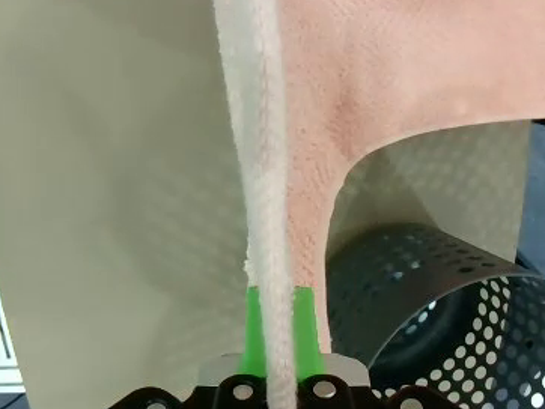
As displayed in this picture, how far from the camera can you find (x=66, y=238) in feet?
1.670

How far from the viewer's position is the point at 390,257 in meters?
0.492

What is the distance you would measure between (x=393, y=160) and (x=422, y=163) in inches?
1.34

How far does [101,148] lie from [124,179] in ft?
0.122

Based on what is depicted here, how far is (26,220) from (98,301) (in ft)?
0.369

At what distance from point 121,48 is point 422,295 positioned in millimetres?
332

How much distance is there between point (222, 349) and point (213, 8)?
1.170ft

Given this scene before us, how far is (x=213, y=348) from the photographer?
581 millimetres

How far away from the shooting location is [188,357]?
1.899 ft

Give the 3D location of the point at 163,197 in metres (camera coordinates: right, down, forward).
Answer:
(-0.105, -0.006, 0.517)

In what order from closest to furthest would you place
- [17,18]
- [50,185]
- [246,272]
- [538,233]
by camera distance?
[17,18], [50,185], [246,272], [538,233]

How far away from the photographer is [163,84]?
1.583 ft

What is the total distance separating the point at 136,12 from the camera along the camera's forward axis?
0.456 m

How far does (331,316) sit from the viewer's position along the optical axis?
506mm

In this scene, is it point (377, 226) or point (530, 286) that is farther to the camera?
point (377, 226)

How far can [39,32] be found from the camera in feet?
1.453

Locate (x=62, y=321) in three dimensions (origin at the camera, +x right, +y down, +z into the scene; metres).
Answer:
(-0.220, 0.124, 0.536)

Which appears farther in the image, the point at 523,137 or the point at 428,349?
the point at 428,349

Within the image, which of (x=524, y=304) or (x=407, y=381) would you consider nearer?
(x=524, y=304)

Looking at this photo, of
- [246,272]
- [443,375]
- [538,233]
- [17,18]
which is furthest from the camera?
[538,233]

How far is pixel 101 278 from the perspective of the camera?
530 mm

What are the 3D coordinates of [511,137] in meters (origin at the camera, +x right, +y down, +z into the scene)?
(0.270, -0.074, 0.573)

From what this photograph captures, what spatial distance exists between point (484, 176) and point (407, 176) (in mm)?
98
